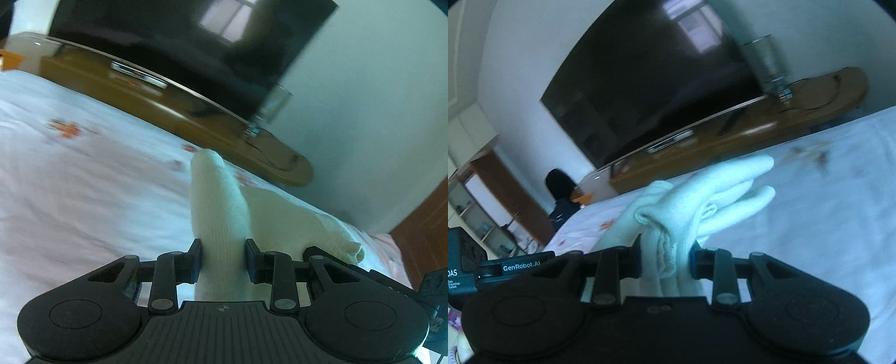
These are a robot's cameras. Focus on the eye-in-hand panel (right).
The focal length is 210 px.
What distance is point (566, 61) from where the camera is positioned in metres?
0.870

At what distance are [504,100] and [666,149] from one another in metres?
2.169

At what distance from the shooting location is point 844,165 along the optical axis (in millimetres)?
241

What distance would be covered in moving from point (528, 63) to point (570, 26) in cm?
64.7

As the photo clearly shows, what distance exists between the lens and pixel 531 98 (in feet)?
5.123

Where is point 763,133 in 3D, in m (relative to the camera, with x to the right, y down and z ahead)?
(0.328, -0.195, 0.646)

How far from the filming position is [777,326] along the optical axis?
0.041 metres

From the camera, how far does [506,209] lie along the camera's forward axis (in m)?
2.310

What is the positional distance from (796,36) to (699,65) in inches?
20.44

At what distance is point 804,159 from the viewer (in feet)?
1.018

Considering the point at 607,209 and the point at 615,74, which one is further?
the point at 615,74

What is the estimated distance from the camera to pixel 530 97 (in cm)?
155.6

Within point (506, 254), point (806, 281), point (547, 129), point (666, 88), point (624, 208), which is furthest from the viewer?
point (506, 254)

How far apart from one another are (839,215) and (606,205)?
0.654m

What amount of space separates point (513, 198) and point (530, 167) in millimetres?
591

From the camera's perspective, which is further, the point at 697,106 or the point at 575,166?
the point at 575,166

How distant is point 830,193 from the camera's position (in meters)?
0.229

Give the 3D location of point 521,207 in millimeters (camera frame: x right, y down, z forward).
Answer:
(-2215, 254, 2571)

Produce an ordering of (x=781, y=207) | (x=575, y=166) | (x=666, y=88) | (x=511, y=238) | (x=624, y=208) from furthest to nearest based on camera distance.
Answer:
(x=511, y=238), (x=575, y=166), (x=666, y=88), (x=624, y=208), (x=781, y=207)

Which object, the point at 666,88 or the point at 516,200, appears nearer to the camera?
the point at 666,88

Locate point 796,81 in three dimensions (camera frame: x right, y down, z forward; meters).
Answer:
(0.620, -0.531, 0.765)

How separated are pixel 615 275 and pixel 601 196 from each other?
1.273 m

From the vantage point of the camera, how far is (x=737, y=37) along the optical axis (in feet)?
2.441
